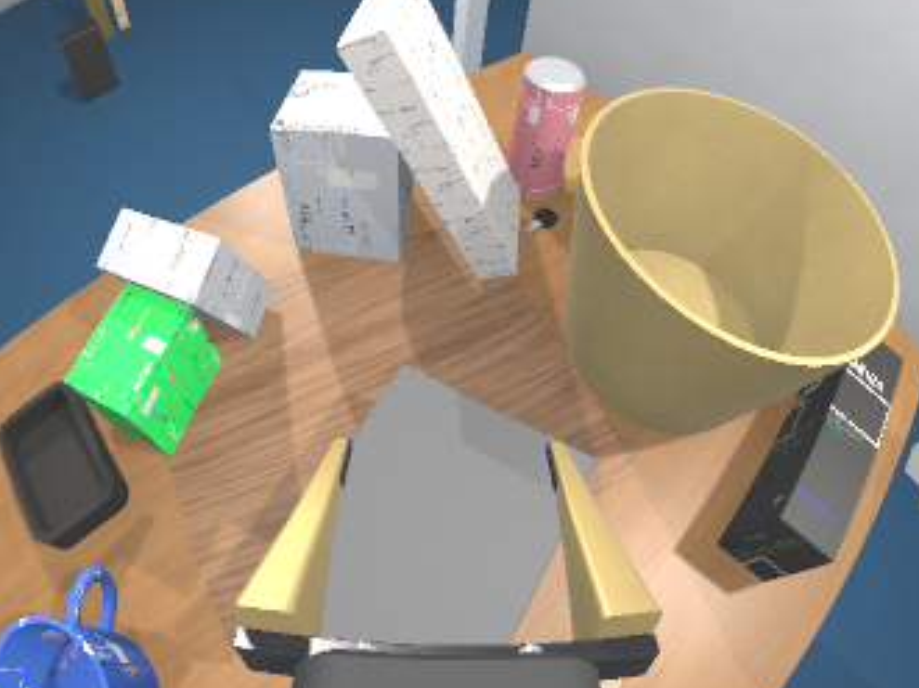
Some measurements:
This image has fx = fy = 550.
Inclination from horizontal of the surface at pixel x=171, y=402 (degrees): 90
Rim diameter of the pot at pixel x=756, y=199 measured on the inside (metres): 0.230
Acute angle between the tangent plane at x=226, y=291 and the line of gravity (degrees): 0
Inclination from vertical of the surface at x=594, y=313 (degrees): 9
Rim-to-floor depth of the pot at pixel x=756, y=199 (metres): 0.162
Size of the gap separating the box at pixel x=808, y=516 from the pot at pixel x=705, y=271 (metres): 0.025
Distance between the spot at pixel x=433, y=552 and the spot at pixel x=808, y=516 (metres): 0.234
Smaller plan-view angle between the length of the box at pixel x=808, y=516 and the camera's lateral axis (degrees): 47
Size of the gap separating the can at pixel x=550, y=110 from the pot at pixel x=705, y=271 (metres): 0.061
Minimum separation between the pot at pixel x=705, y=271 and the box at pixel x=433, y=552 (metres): 0.061
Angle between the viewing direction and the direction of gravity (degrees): 30
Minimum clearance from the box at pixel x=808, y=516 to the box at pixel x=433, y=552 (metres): 0.124
